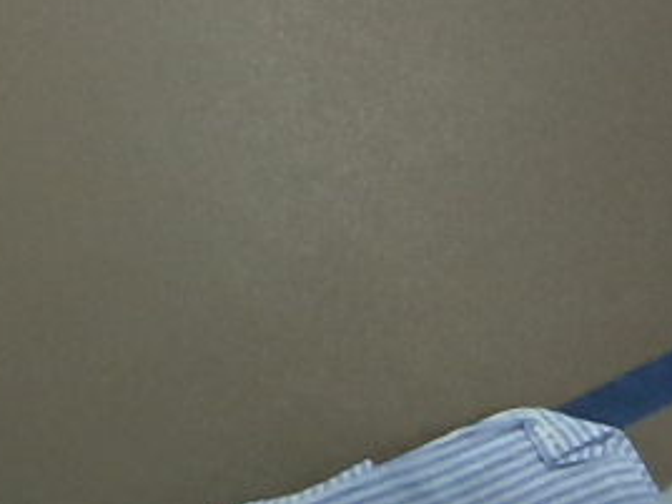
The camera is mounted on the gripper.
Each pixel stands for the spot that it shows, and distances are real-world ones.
The Euclidean distance from the spot at [359, 409] to the spot at [234, 492] measures 3.2 cm.
The Euclidean distance from the spot at [78, 76] to the spot at [404, 359] measures 11.4 cm.
Between the spot at [359, 409] and the spot at [116, 26], the one that comes first in depth is the spot at [359, 409].
